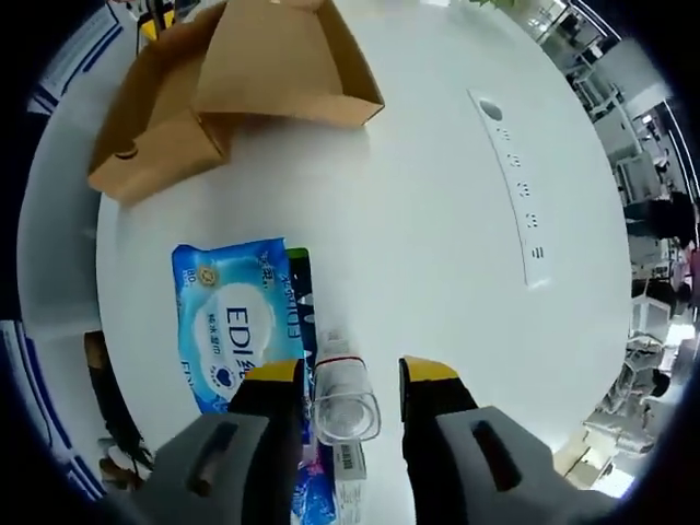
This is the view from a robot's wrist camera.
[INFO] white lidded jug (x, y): White lidded jug not visible.
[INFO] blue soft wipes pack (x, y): (235, 312)
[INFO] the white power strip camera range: 23.1 centimeters.
